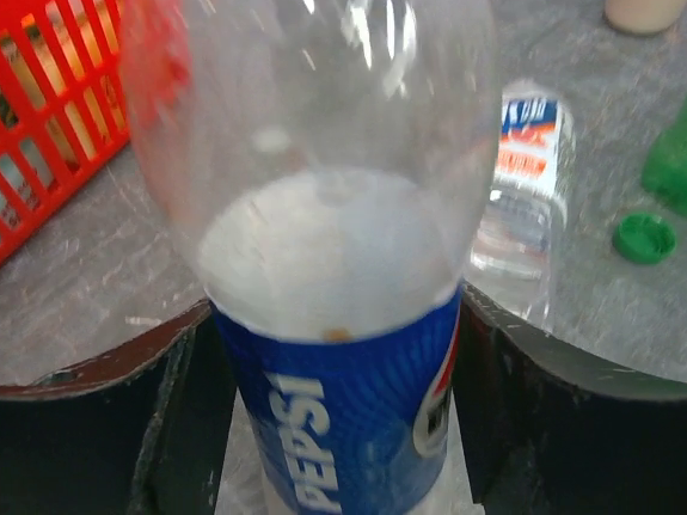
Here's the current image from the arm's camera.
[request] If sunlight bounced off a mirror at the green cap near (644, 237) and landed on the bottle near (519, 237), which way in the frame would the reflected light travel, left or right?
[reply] left
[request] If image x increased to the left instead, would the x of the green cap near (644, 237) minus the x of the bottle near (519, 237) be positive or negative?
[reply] negative
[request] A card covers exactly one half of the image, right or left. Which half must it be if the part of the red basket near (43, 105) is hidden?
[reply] left
